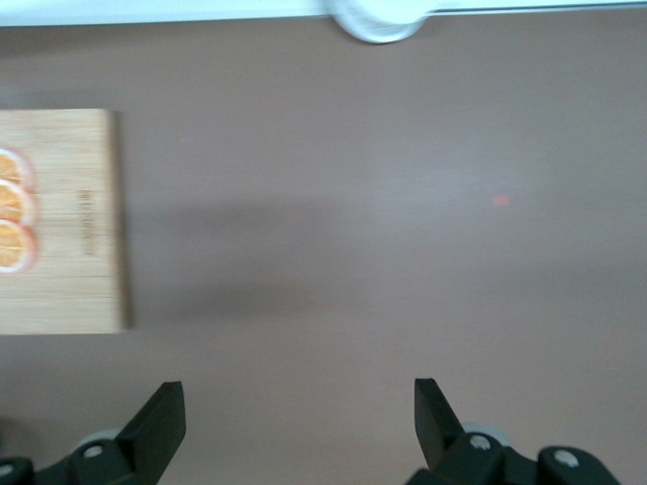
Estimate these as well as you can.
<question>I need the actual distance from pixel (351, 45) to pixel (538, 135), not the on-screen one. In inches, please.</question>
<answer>About 8.6 inches</answer>
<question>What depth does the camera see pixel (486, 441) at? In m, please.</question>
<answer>About 0.103 meters</answer>
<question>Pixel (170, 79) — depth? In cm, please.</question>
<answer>About 40.9 centimeters</answer>
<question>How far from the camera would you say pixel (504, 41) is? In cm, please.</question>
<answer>About 40.0 centimeters</answer>
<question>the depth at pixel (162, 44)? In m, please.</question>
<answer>About 0.406 meters</answer>
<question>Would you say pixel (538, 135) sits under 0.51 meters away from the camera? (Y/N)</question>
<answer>Y</answer>
